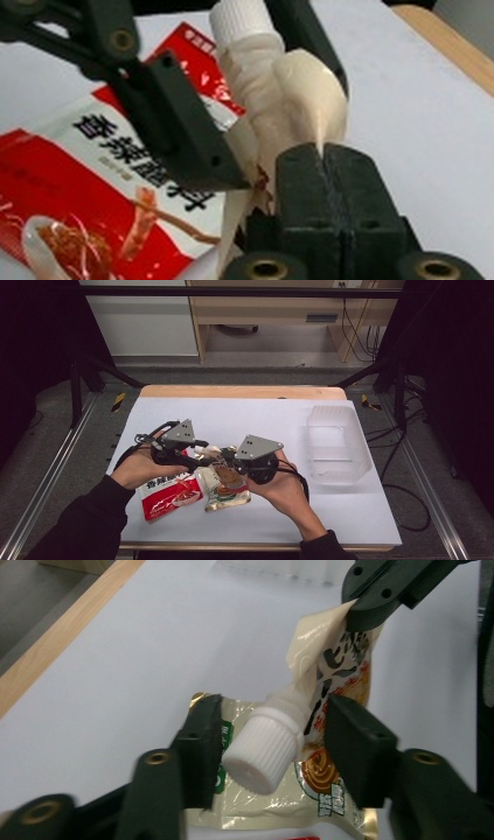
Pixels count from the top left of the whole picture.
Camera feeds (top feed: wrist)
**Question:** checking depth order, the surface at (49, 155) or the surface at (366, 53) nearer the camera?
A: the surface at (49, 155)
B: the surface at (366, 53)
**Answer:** A

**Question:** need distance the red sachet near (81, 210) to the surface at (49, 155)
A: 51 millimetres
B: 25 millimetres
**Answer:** A

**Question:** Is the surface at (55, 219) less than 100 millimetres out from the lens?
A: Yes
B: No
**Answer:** B

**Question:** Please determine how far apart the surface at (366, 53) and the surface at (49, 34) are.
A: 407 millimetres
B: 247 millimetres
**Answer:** A

